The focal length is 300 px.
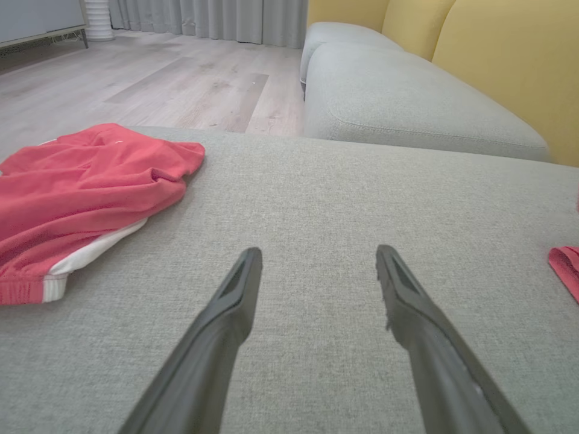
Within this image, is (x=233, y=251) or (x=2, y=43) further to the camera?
(x=2, y=43)

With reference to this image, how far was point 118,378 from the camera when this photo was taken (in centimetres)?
16.0

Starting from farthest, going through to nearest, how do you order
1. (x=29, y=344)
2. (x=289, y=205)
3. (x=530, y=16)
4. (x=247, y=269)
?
1. (x=530, y=16)
2. (x=289, y=205)
3. (x=29, y=344)
4. (x=247, y=269)

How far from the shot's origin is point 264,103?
1723mm

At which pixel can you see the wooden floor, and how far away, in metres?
[111,79], 1.881 metres

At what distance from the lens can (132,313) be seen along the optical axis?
0.19 m

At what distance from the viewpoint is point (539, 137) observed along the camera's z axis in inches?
26.08

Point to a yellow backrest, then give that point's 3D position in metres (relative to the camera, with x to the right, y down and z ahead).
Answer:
(564,72), at (0.686, -0.365, 0.665)

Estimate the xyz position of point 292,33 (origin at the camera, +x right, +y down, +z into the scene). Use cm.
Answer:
(4.1, -203.9, 333.8)

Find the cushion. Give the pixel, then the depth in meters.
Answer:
(318, 193), 0.296 meters

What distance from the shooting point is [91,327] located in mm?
181

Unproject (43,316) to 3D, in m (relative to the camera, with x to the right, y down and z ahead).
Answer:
(-0.150, 0.061, 0.185)

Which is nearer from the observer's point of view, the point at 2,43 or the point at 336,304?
the point at 336,304

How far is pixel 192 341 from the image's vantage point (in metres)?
0.07

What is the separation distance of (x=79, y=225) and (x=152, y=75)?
216.4cm

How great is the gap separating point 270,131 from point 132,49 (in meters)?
1.99

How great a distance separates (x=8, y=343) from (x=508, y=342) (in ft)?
1.00

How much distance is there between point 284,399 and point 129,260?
0.480 feet

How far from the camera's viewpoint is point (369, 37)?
70.52 inches

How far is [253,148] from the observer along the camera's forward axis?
384 mm
